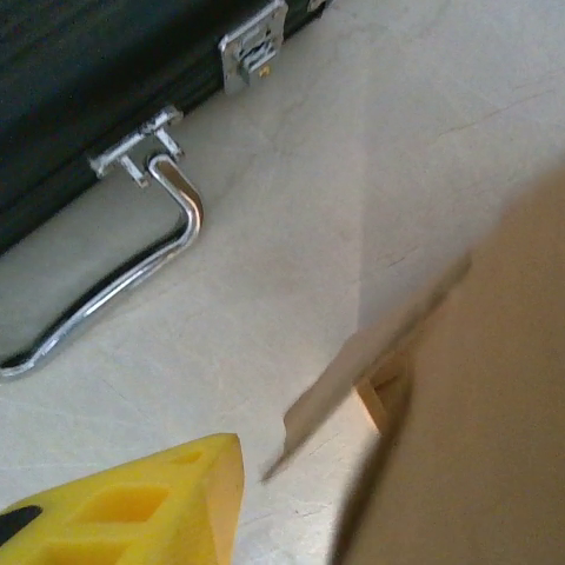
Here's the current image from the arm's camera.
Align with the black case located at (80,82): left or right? Left, no doubt.
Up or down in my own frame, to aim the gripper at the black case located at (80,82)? The gripper should go up.
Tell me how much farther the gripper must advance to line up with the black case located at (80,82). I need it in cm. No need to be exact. Approximately 6 centimeters.
